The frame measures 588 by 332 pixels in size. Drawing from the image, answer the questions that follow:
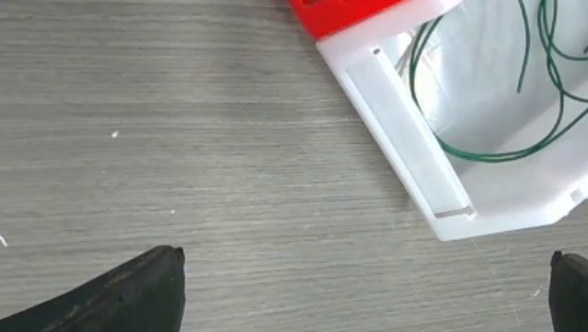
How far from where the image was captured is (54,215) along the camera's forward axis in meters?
0.31

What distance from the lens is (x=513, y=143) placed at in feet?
1.12

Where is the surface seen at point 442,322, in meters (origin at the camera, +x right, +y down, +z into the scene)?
(0.090, 0.094, 0.365)

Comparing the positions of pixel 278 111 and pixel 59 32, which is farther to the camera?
pixel 278 111

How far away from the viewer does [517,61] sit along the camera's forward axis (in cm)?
33.8

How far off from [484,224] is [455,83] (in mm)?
82

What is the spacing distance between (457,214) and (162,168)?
0.15 metres

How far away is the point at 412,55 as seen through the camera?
32.4cm

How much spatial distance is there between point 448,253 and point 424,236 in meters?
0.02

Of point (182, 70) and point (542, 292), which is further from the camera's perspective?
point (542, 292)

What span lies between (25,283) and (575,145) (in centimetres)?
27.5

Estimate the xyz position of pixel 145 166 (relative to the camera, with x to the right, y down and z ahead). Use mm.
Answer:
(-70, 1, 311)

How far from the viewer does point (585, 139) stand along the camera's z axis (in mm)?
298

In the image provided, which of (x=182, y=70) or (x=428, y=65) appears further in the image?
(x=428, y=65)

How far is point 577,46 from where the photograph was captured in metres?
0.34

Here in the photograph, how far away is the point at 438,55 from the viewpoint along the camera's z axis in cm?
32.7

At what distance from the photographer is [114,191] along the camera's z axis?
0.31 meters
